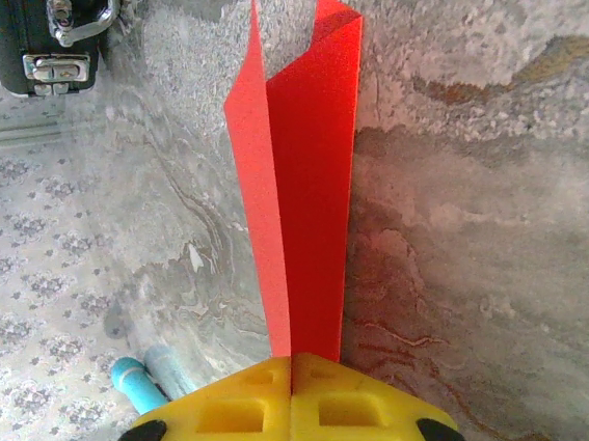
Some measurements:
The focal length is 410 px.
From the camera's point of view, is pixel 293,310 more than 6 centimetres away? Yes.
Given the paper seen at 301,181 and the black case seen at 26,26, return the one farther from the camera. The black case.
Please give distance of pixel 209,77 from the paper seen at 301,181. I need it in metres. 0.08 metres.
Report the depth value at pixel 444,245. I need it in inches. 4 inches.
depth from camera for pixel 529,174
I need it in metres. 0.07 metres.
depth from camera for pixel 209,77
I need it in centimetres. 17 centimetres.
